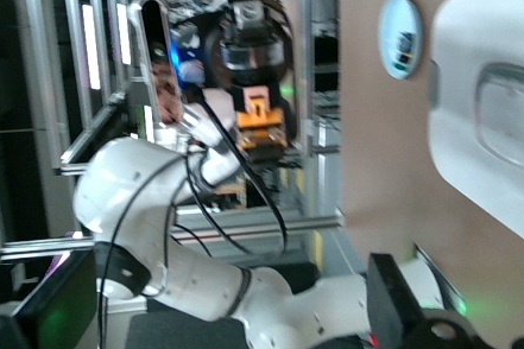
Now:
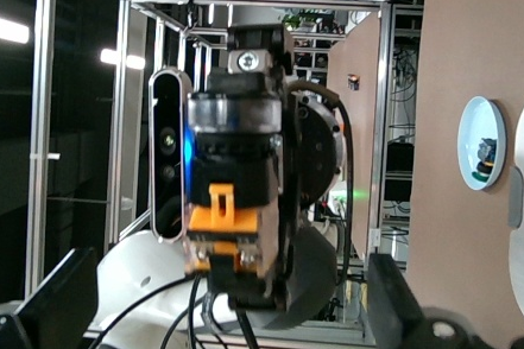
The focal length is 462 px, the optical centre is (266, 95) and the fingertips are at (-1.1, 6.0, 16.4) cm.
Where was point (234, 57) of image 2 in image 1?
[238, 7]
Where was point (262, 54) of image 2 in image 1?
[257, 3]
